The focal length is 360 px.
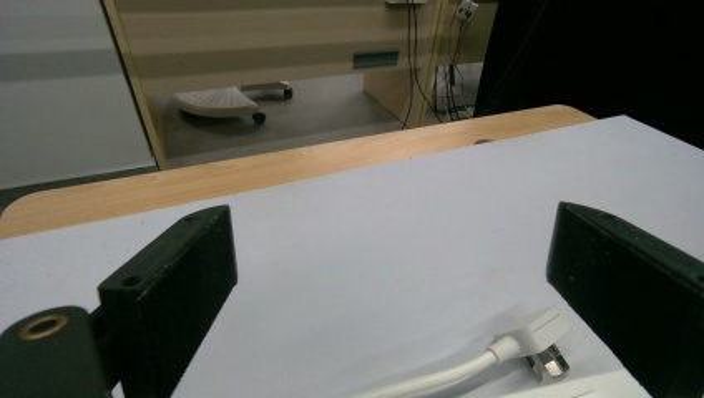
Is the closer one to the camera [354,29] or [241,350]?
[241,350]

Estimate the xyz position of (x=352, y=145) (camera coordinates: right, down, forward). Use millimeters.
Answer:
(1, -70, 468)

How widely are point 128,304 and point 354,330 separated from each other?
19.9 centimetres

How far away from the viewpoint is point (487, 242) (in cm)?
31.6

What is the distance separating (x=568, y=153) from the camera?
45.0 cm

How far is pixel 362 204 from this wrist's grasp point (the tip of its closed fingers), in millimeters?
232

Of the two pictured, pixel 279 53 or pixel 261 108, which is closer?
pixel 279 53

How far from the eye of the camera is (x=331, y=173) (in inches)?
16.35

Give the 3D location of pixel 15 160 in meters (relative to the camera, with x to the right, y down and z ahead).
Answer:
(-1.031, -0.120, 1.096)

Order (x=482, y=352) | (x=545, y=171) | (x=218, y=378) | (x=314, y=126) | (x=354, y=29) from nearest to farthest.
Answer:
1. (x=218, y=378)
2. (x=482, y=352)
3. (x=545, y=171)
4. (x=354, y=29)
5. (x=314, y=126)

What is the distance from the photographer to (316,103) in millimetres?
1897

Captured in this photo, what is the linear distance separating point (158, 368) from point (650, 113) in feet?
4.05

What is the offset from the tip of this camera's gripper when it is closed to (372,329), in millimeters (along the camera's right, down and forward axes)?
(4, 80, 130)

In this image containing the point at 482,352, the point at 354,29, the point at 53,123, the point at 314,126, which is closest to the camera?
the point at 482,352

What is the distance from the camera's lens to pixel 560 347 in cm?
24.0

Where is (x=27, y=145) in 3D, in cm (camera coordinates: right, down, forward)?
(-98.6, -16.5, 108.5)

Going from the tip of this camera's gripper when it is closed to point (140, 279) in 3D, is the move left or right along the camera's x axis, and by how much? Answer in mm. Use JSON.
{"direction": "left", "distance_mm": 47}

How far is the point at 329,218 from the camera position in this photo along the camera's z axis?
12.95 inches

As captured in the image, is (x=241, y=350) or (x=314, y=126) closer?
(x=241, y=350)

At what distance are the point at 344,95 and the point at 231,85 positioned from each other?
86.6 cm

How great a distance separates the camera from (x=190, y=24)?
3.575 ft

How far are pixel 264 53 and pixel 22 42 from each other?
0.64 meters

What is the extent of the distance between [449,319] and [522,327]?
2.08 inches

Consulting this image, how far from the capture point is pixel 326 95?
6.547ft

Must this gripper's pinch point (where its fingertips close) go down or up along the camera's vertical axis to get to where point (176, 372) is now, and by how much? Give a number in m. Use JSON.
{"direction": "down", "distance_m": 0.027}

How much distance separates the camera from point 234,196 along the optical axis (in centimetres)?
34.4

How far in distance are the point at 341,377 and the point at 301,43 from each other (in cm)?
124.6
